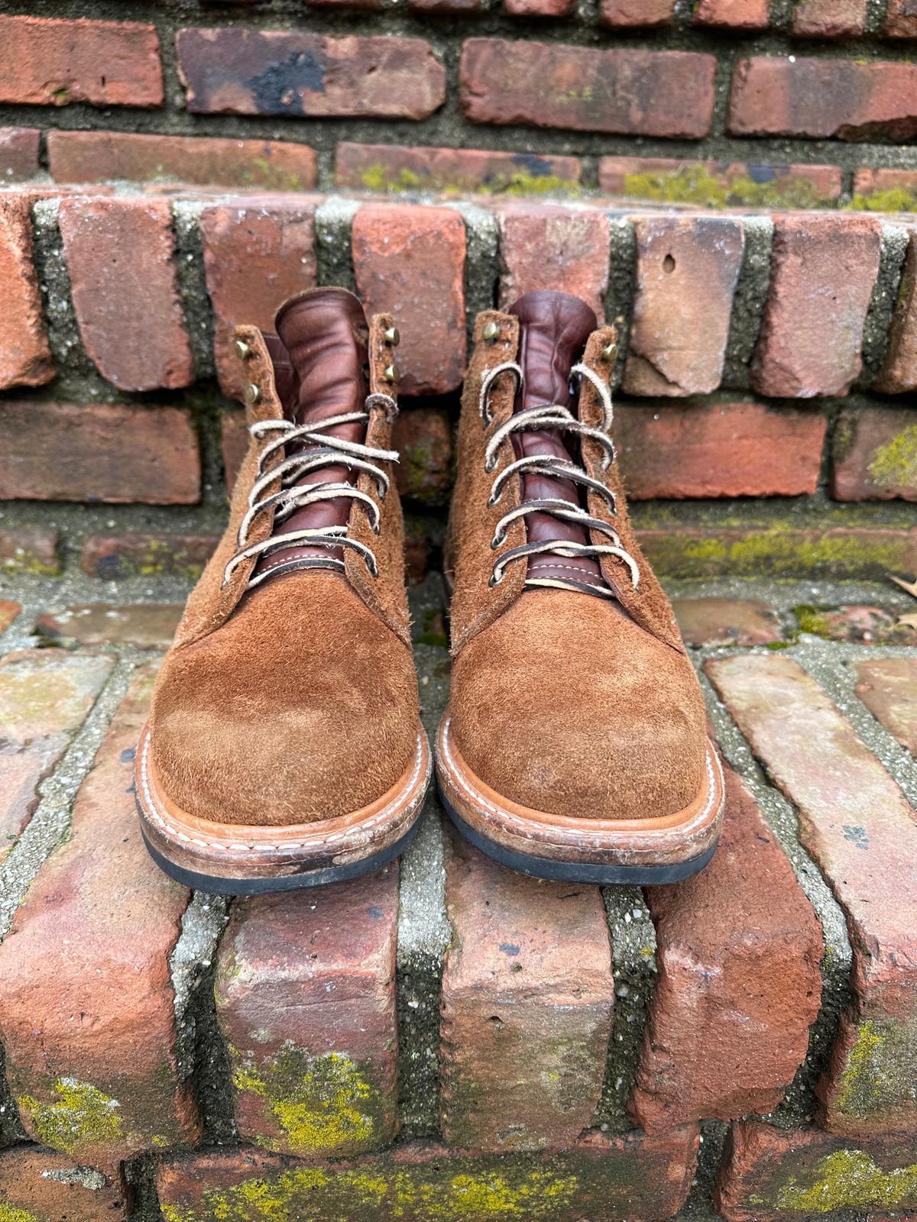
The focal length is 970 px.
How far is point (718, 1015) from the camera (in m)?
0.36
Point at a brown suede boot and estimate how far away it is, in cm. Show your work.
Pixel: (297, 631)
Edge pixels: (263, 890), (341, 289)
Size in pixels = sqrt((341 - 263)**2 + (890 - 289)**2) = 606 px
True size ~ 24.8 cm
Distance from the camera = focal length * true size / size in pixels = 970 * 24.8 / 606 = 39.7 cm
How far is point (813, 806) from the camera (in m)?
0.42
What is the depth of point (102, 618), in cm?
55.2
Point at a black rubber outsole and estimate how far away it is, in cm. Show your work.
Pixel: (283, 880)
Edge pixels: (170, 877), (405, 848)
Size in pixels = sqrt((405 - 170)**2 + (877 - 848)**2) = 237 px
True size ~ 8.6 cm
Distance from the camera = focal length * true size / size in pixels = 970 * 8.6 / 237 = 35.2 cm
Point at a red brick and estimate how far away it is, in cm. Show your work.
Pixel: (730, 981)
Edge pixels: (701, 1118), (743, 783)
Size in pixels = sqrt((743 - 701)**2 + (1118 - 783)**2) = 338 px
True size ~ 12.6 cm
Distance from the camera = focal length * true size / size in pixels = 970 * 12.6 / 338 = 36.2 cm
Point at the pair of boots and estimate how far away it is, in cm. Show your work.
Pixel: (336, 631)
Edge pixels: (400, 851), (478, 318)
Size in pixels = sqrt((478 - 400)**2 + (851 - 318)**2) = 539 px
True size ~ 22.4 cm
Distance from the camera = focal length * true size / size in pixels = 970 * 22.4 / 539 = 40.3 cm
